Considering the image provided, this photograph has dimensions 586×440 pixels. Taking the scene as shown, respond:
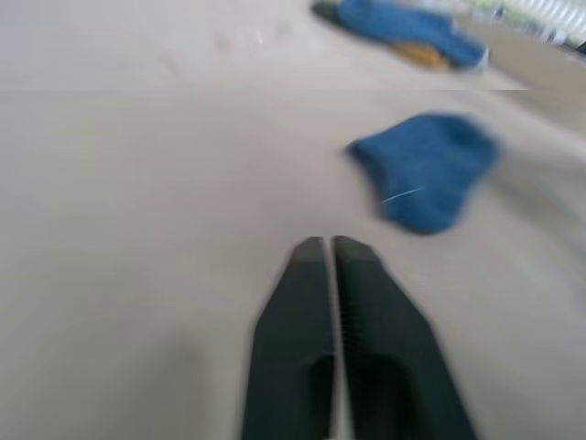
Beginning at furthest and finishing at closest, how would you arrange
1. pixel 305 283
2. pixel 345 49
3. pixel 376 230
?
pixel 345 49, pixel 376 230, pixel 305 283

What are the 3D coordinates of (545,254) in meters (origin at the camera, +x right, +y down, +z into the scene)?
(0.162, 0.020, 0.227)

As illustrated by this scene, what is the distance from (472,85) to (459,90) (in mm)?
37

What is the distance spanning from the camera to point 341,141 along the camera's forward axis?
0.833 ft

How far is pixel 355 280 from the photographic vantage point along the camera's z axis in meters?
0.074

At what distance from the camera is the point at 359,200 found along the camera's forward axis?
213 mm

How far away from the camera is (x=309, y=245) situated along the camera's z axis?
90mm

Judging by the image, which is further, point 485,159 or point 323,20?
point 323,20

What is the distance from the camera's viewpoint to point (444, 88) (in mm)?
390

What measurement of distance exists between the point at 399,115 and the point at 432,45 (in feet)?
0.535

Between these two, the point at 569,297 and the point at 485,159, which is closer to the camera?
the point at 569,297

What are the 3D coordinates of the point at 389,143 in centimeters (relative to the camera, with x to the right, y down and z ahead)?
(6.8, -5.6, 25.2)

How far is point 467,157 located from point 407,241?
0.392 ft

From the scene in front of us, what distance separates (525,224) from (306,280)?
23.3 cm

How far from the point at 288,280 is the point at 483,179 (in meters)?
0.249

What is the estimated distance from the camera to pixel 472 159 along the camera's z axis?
27.5 cm

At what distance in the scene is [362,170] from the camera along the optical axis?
0.236 m

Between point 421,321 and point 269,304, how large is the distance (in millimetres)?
28

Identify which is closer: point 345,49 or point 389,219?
point 389,219

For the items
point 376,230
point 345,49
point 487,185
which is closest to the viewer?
point 376,230

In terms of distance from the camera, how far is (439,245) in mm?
204

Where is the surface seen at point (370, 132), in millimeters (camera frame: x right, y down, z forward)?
(59, -69, 273)

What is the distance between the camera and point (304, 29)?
393mm
